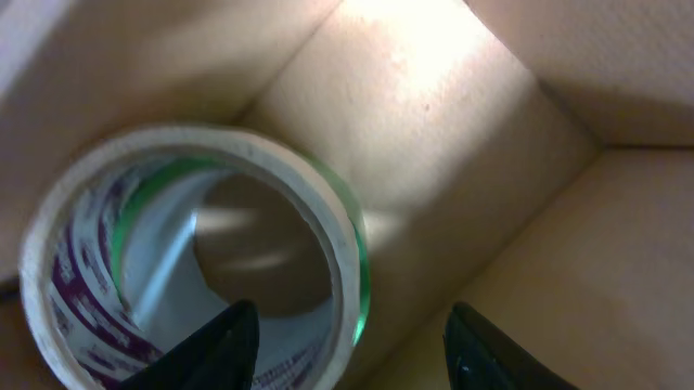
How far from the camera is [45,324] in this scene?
91 millimetres

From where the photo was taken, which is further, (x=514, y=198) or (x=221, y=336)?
(x=514, y=198)

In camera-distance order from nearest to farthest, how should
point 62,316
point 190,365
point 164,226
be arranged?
point 190,365 → point 62,316 → point 164,226

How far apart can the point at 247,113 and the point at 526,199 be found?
0.134m

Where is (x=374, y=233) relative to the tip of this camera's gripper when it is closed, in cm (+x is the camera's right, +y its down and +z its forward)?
(1.3, -1.6, 7.0)

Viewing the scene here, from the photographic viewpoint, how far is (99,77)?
8.0cm

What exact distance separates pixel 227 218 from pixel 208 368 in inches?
4.16

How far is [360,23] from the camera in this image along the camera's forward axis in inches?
6.19

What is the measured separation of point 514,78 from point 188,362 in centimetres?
16.3

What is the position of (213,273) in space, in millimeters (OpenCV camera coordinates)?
(-65, 37, 167)

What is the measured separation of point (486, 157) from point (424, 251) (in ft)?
0.171

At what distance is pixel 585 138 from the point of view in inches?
6.28

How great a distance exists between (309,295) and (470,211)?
85 mm

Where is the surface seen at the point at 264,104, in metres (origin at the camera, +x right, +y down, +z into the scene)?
(-0.039, -0.041, 0.161)

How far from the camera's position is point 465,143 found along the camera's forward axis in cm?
16.1

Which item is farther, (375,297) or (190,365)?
(375,297)

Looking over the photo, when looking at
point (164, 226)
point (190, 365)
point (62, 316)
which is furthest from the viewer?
point (164, 226)

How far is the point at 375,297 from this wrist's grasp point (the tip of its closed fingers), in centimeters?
7.5

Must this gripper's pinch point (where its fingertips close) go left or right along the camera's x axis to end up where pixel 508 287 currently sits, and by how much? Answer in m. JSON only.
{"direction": "right", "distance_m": 0.065}

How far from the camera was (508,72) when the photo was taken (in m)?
0.158

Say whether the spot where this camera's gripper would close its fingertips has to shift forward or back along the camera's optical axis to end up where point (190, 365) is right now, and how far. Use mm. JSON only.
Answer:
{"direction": "back", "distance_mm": 34}

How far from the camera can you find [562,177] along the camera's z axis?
0.161 metres

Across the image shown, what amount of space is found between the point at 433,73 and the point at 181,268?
14.2 centimetres

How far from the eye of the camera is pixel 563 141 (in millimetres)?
160

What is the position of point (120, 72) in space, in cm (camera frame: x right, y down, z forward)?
(-5.5, -3.0, 8.4)

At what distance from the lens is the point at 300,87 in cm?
16.0

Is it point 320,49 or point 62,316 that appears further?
point 320,49
